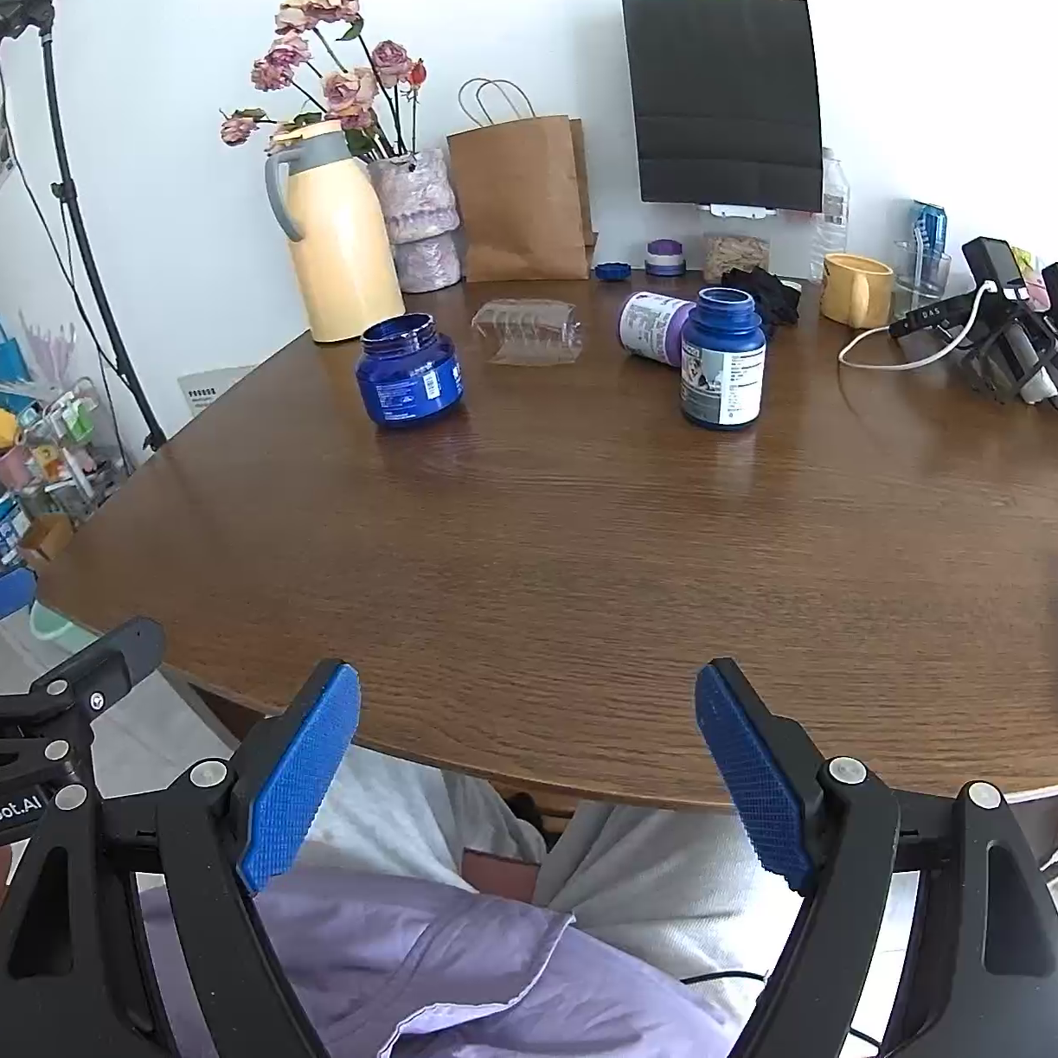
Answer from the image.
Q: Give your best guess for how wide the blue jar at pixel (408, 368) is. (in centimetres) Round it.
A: 9
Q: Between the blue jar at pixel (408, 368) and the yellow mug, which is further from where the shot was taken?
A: yellow mug
